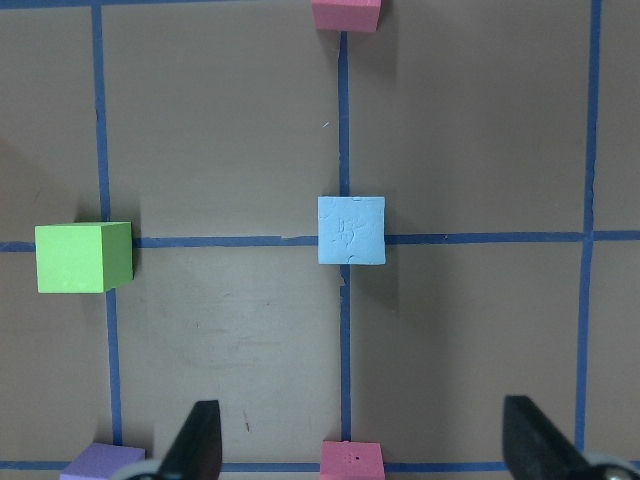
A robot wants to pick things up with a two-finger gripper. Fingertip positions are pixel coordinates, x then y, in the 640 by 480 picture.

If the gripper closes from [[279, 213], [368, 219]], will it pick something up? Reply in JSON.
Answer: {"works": false, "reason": "finger_hits_object"}

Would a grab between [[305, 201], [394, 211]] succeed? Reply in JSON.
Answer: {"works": true}

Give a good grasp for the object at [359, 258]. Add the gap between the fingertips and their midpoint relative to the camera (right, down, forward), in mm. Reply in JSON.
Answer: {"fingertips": [[307, 229], [392, 229]], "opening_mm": 79, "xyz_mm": [25, -12, 434]}

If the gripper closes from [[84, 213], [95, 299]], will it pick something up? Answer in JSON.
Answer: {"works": true}

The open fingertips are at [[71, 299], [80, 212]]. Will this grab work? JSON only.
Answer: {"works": true}

